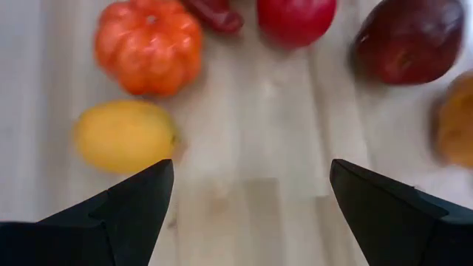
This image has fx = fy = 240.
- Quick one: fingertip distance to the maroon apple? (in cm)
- That's about 15.8 centimetres.
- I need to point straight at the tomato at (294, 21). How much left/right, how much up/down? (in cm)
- Go 3.5 centimetres to the right and 7.0 centimetres up.
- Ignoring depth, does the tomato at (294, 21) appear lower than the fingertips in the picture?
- No.
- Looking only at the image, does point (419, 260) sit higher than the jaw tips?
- No.
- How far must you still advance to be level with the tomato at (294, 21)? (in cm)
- Still 10.6 centimetres.
